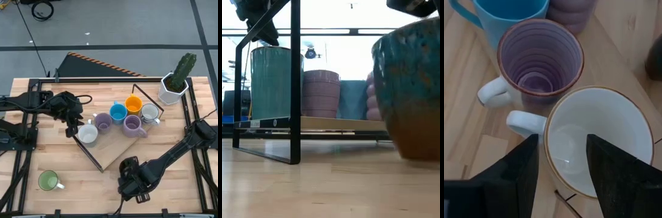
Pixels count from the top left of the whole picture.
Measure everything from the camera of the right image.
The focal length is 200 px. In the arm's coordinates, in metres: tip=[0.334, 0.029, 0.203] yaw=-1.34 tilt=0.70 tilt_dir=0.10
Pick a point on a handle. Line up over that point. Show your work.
Handle: at (526, 123)
Where the gripper would land: (555, 155)
Gap right in the picture ≈ -0.024 m
Gap up in the picture ≈ 0.030 m
Picture right, in the arm's axes = (cos(yaw), sin(yaw)) = (cos(-1.34), sin(-1.34)) = (0.229, -0.973)
Picture up, in the arm's axes = (-sin(yaw), cos(yaw)) = (0.973, 0.229)
Move = gap right * picture right + gap up * picture up = -0.024 * (0.229, -0.973) + 0.030 * (0.973, 0.229) = (0.024, 0.030) m
New position = tip + move = (0.334, 0.029) + (0.024, 0.030) = (0.358, 0.059) m
Length of the move = sqrt(0.024^2 + 0.030^2) = 0.038 m
Lined up already (within 0.02 m)? 0.038 >= 0.02, so no
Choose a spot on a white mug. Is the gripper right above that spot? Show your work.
White mug: at (615, 118)
Where the gripper would land: (555, 155)
Gap right in the picture ≈ 0.063 m
Gap up in the picture ≈ 0.039 m
Picture right, in the arm's axes = (cos(yaw), sin(yaw)) = (cos(-1.34), sin(-1.34)) = (0.229, -0.973)
Picture up, in the arm's axes = (-sin(yaw), cos(yaw)) = (0.973, 0.229)
Move = gap right * picture right + gap up * picture up = 0.063 * (0.229, -0.973) + 0.039 * (0.973, 0.229) = (0.052, -0.052) m
New position = tip + move = (0.334, 0.029) + (0.052, -0.052) = (0.386, -0.023) m
Length of the move = sqrt(0.052^2 + (-0.052)^2) = 0.074 m
Lined up (within 0.02 m)? 0.074 >= 0.02, so no
